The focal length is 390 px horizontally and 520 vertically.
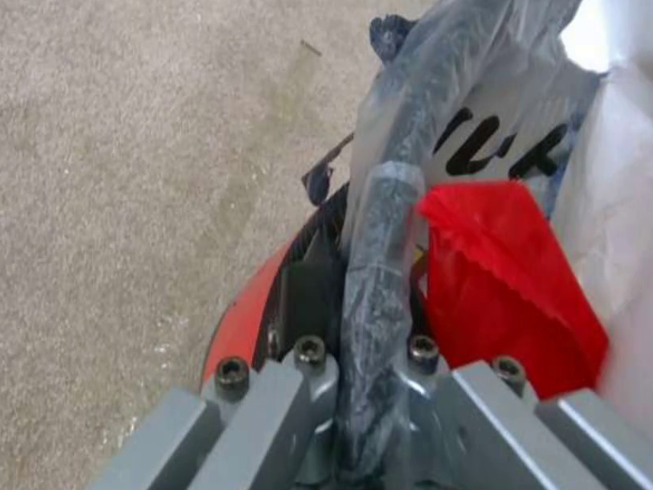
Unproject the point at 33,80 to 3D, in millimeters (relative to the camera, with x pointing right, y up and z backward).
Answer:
(-371, 156, -476)

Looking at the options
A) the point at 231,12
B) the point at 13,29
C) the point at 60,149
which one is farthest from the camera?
the point at 231,12

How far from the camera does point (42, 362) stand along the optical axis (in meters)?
0.35

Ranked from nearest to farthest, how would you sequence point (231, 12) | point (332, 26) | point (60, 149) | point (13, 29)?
point (60, 149), point (13, 29), point (231, 12), point (332, 26)

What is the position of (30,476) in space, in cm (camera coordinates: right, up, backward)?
(-25.4, -14.9, -31.7)

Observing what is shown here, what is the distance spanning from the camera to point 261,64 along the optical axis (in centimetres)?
65.8

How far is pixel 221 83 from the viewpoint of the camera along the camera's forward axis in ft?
1.98

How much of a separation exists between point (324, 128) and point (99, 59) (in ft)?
1.11

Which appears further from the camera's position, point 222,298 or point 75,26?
point 75,26

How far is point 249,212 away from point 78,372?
244 mm

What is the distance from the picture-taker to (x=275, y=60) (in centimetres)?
67.5

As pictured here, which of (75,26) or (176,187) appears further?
(75,26)

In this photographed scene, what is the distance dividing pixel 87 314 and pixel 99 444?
10.1 cm

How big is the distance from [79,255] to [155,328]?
4.02 inches

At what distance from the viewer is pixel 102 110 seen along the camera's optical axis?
0.50 meters

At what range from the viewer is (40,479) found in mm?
319

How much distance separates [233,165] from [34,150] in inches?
9.27

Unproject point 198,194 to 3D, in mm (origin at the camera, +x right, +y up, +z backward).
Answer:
(-166, 49, -503)

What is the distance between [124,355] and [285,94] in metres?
0.40

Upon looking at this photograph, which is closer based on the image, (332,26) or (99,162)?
(99,162)

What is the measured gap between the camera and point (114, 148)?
48.1cm

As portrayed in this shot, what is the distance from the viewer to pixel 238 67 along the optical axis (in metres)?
0.63

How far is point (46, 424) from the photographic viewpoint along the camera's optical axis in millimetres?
337
